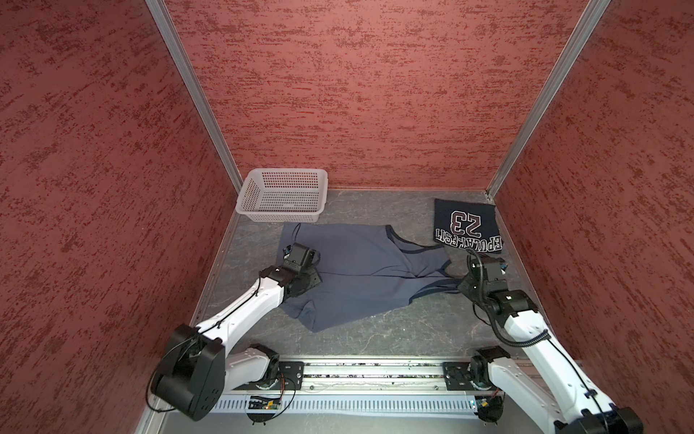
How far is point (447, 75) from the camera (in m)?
0.87
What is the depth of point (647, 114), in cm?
61.2
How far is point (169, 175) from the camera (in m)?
0.79
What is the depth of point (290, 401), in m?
0.70
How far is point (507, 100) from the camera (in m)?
0.94
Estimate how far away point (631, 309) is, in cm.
63.7
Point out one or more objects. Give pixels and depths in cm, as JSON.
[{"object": "navy tank top red trim", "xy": [474, 226], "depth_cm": 108.3}, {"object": "aluminium front rail", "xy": [321, 375], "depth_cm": 76.5}, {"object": "white plastic laundry basket", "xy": [290, 196], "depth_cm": 120.5}]
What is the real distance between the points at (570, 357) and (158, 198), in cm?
102.8
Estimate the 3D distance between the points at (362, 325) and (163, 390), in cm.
54.9
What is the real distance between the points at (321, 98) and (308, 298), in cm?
69.7
